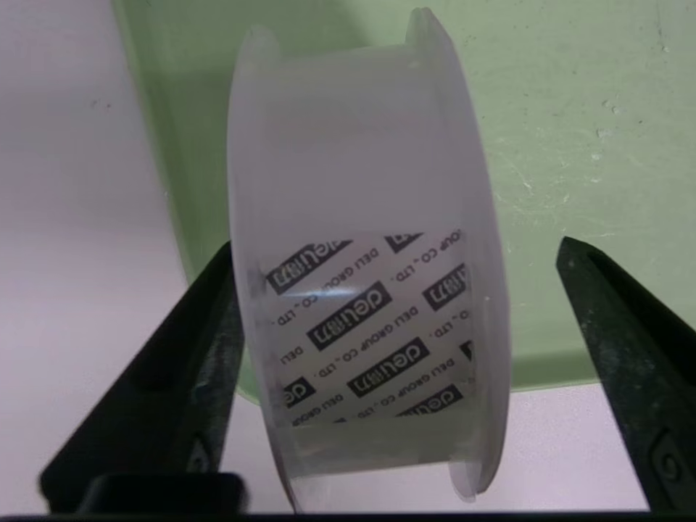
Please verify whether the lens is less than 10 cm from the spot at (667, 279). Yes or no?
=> No.
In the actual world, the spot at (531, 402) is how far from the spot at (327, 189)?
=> ~17 cm.
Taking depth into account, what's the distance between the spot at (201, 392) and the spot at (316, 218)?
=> ~4 cm.
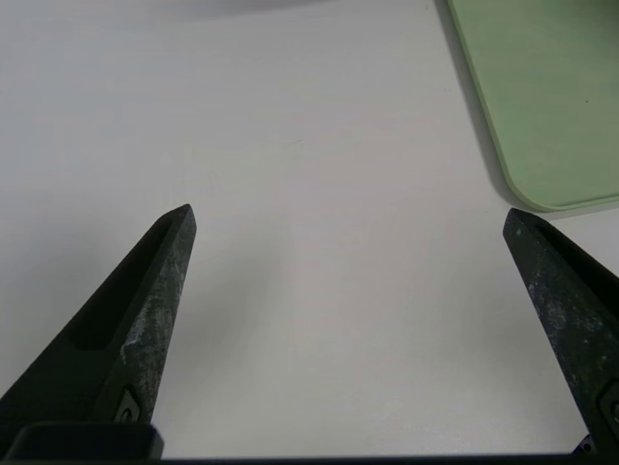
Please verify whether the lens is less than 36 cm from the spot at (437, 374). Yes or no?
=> Yes.
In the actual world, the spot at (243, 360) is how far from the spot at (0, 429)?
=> ~23 cm.
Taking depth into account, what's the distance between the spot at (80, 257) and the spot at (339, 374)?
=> ~20 cm.
